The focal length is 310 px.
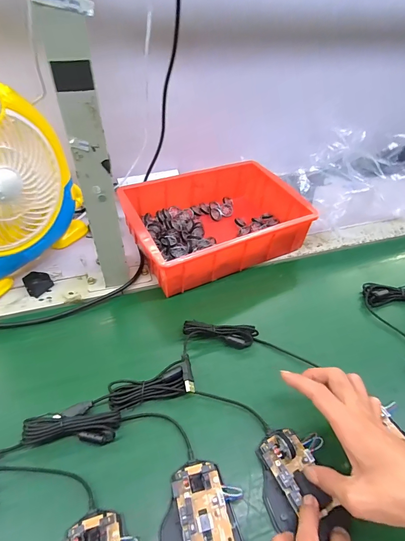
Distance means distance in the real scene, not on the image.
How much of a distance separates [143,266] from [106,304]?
8.6 cm

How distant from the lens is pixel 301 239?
1.838 feet

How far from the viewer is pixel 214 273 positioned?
1.634 feet

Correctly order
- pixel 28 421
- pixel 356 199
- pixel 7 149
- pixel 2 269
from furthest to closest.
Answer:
pixel 356 199 > pixel 2 269 > pixel 7 149 > pixel 28 421

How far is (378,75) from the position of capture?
1089mm

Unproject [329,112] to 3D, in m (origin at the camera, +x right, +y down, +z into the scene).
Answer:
(0.517, -0.642, 1.280)

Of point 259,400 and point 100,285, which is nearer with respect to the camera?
point 259,400

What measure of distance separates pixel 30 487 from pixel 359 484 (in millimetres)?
305

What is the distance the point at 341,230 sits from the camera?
2.050ft

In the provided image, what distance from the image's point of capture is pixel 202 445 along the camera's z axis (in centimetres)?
34.3

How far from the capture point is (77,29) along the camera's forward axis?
26.3 centimetres

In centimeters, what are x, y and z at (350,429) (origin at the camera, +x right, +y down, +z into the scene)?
(13.3, 14.2, 28.2)

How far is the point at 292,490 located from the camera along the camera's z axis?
30.8cm

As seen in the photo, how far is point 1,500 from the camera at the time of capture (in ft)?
0.988

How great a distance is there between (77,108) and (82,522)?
1.275ft

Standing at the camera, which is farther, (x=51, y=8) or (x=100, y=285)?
(x=100, y=285)

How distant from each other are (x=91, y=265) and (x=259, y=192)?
14.00 inches

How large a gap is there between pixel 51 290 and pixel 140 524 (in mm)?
331

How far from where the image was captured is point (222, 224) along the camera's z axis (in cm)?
61.0

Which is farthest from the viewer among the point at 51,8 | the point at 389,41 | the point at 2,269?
the point at 389,41

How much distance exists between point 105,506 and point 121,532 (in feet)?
0.088

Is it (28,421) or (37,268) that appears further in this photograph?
(37,268)

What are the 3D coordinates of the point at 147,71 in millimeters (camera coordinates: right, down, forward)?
(-86, -308, 487)
